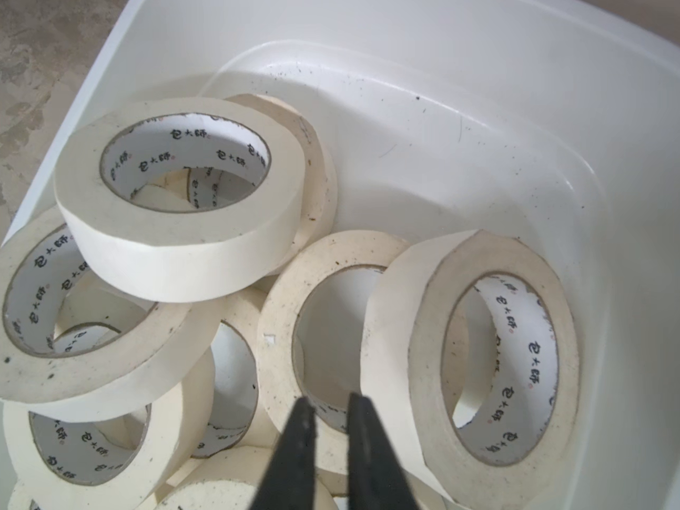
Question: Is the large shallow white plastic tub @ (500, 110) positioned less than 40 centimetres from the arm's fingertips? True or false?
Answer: true

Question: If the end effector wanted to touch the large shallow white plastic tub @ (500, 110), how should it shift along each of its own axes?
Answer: 11.0 centimetres to the right; 4.2 centimetres up; 17.9 centimetres forward

